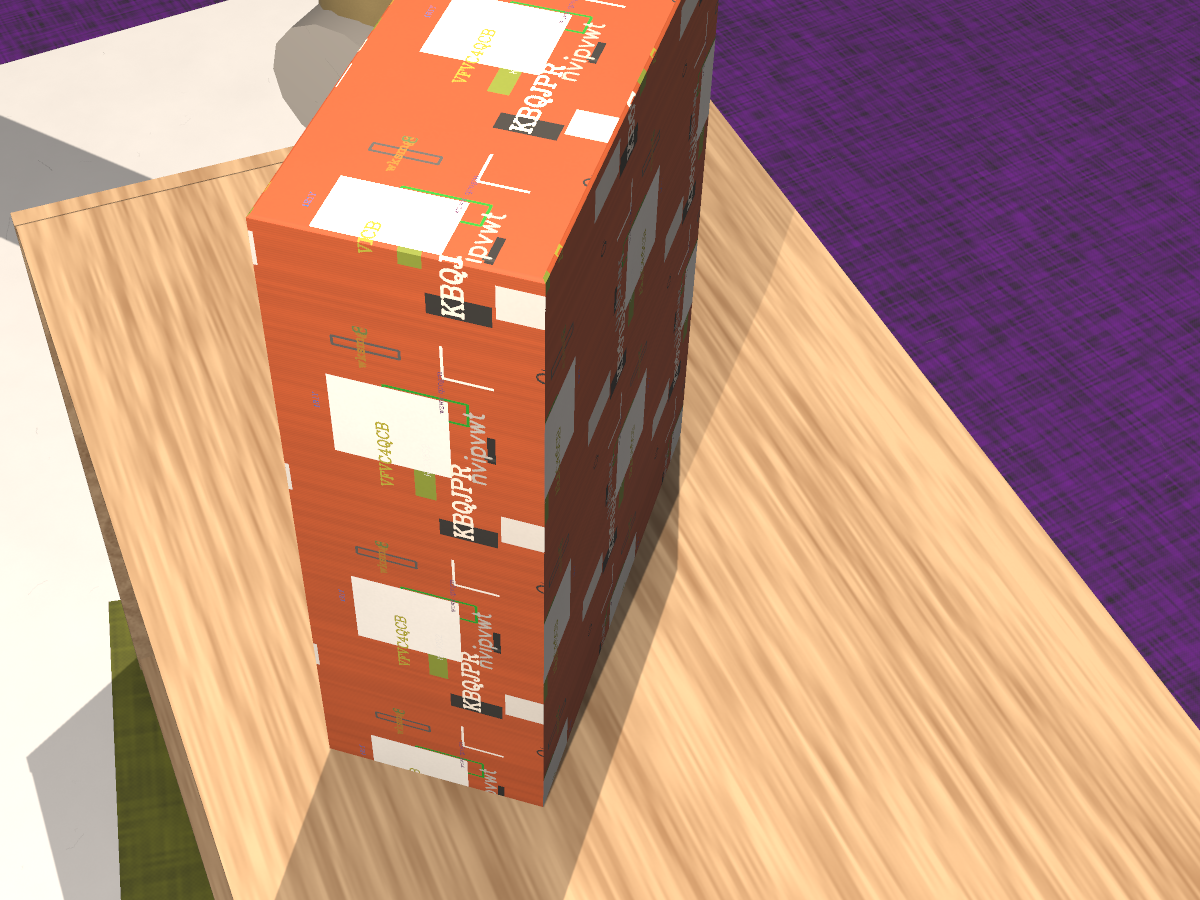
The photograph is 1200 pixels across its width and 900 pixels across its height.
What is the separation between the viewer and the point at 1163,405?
1.96m

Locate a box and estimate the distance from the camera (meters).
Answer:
[483, 361], 0.383 meters

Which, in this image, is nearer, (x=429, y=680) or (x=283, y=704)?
(x=429, y=680)

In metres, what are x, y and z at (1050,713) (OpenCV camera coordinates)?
(0.138, 0.080, 0.539)

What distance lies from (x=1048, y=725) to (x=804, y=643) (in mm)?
78

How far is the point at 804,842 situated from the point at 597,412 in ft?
0.48

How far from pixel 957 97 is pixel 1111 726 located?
1.91 metres

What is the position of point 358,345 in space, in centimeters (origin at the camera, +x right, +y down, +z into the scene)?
(-5.4, -2.3, 39.1)

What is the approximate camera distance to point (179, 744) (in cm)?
85.5

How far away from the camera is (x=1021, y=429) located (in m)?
1.93

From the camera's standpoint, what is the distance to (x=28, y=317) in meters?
1.07

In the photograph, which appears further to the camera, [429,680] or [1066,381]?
[1066,381]

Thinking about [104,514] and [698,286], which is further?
[104,514]

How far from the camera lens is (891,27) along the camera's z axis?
8.001ft

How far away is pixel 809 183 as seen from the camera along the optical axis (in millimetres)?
2205

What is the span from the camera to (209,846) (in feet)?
2.69

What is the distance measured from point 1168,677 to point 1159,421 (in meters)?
0.35

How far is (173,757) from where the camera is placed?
850 mm
